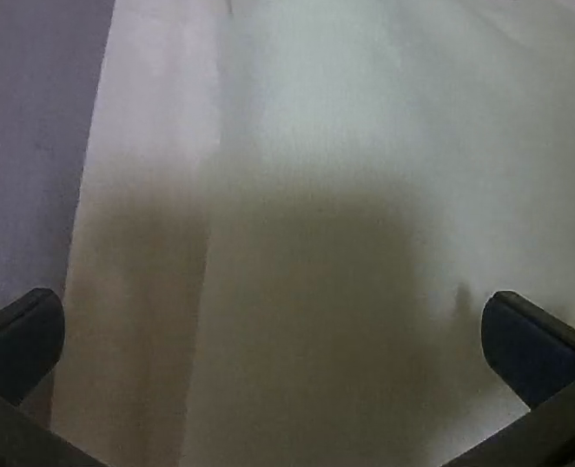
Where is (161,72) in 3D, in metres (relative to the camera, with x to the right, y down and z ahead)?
(-0.044, -0.056, 0.220)

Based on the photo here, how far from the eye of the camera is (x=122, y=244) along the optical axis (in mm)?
183

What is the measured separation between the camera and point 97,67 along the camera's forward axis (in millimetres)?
215

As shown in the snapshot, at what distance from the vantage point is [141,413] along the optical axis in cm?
16.0

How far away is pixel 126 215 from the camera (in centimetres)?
18.8

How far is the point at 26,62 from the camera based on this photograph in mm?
207

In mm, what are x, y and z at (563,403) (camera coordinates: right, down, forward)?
(37, 24, 81)

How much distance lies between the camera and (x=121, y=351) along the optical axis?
0.167 m

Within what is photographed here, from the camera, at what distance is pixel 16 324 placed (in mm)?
114

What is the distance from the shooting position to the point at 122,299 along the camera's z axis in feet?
0.570

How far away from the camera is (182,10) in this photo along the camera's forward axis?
242mm

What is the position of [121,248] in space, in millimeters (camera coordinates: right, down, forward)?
(-47, 5, 182)
